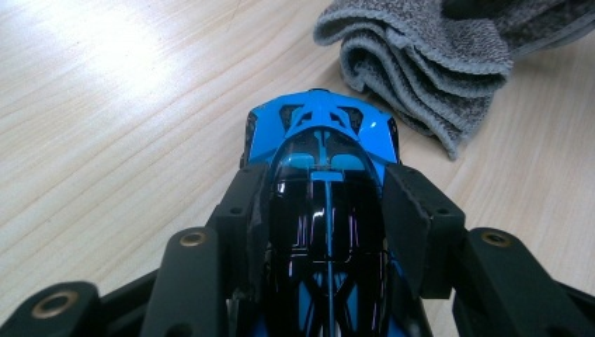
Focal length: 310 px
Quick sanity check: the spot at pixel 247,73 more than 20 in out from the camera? no
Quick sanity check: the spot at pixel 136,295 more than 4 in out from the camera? no
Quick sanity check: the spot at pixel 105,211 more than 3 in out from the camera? yes
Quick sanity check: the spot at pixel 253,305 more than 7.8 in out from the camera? no
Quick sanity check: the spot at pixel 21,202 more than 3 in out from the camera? yes
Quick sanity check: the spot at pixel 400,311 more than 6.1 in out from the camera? no
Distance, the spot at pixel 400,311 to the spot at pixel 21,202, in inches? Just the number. 6.2
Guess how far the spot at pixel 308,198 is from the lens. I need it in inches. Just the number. 3.7
